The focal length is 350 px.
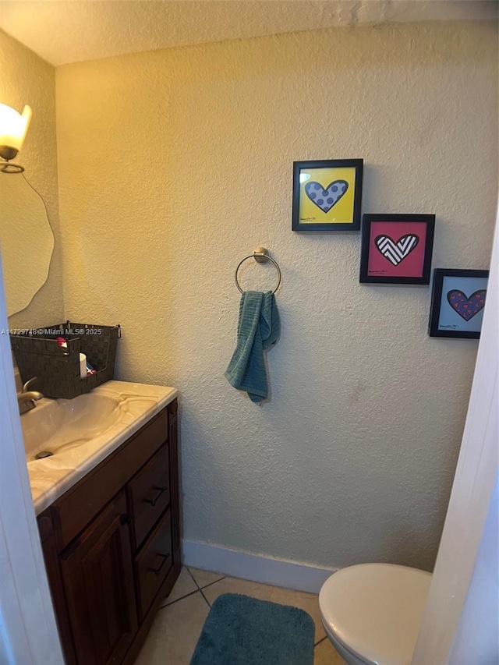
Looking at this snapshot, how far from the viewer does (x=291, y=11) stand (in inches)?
42.0

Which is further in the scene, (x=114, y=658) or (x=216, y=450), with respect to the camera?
(x=216, y=450)

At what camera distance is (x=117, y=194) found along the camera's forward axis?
136 centimetres

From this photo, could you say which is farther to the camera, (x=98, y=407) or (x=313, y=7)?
(x=98, y=407)

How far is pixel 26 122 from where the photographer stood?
121 cm

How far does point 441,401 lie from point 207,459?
944mm

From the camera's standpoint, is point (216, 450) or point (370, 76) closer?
point (370, 76)

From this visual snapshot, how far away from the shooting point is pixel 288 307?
4.26ft

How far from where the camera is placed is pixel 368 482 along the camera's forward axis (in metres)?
1.36

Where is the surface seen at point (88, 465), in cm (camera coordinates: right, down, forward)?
(-42, 34, 91)

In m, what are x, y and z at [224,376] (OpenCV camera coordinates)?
(-0.10, 0.18, 1.39)

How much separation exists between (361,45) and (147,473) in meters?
1.58

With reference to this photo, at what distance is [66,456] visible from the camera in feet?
3.01

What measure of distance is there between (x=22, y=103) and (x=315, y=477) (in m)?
1.76

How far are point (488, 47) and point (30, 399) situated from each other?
176 cm

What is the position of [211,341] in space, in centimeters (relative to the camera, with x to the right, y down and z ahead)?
(-15, 3, 138)

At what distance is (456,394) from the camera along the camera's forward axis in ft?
4.04

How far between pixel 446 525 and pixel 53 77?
188 centimetres

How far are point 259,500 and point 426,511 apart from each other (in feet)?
2.12

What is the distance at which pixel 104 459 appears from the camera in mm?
980

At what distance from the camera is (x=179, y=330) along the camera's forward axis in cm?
141
